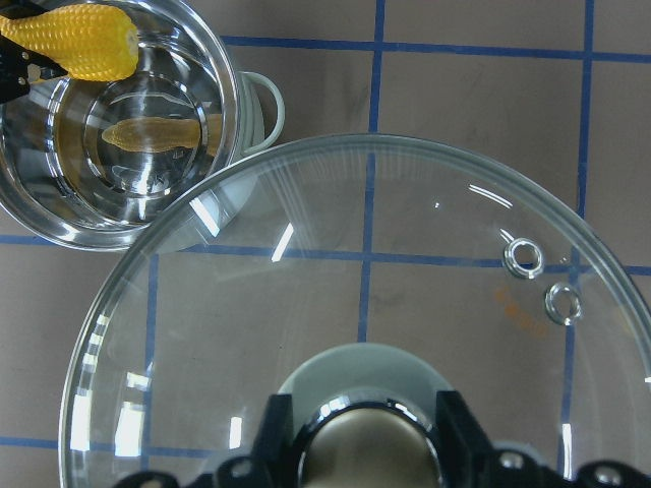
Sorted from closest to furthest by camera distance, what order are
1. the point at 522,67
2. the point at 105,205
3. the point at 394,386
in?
the point at 394,386 < the point at 105,205 < the point at 522,67

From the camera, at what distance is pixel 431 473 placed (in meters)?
0.125

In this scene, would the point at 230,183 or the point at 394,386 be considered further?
the point at 230,183

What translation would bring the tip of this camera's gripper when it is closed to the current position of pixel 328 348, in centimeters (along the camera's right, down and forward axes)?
(-1.4, 3.8, 27.0)

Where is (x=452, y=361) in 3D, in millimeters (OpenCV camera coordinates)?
(130, 130, 507)

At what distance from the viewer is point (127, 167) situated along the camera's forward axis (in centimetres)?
49.2

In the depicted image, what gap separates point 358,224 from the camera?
1.631 feet

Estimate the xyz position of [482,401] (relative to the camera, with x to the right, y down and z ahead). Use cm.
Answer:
(16.2, 17.2, 50.5)

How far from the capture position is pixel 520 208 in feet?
0.655

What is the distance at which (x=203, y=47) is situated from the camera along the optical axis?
1.327ft

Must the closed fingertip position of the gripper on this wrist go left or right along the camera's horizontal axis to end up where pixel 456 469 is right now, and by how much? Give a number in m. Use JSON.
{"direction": "right", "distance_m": 0.024}

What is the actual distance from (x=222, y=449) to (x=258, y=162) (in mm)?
158

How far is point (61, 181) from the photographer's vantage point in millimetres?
461

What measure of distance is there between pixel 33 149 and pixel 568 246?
1.519 feet

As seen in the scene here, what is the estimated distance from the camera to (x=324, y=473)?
126 mm

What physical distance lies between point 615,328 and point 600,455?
0.639ft

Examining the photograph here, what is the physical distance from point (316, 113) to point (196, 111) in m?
0.130

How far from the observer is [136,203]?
1.603 feet

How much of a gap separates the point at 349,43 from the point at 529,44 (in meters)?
0.201

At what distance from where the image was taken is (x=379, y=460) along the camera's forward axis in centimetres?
12.6

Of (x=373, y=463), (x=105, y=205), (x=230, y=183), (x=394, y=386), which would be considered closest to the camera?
(x=373, y=463)

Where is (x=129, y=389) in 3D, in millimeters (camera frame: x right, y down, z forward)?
(-91, 68, 212)

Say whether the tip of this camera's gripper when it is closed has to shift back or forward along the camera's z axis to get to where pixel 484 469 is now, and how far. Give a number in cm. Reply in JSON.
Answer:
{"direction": "back", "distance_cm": 4.5}

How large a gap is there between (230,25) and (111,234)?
275 millimetres

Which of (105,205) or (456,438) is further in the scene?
(105,205)

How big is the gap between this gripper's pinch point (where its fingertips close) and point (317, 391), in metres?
0.022

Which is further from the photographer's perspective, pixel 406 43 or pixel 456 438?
pixel 406 43
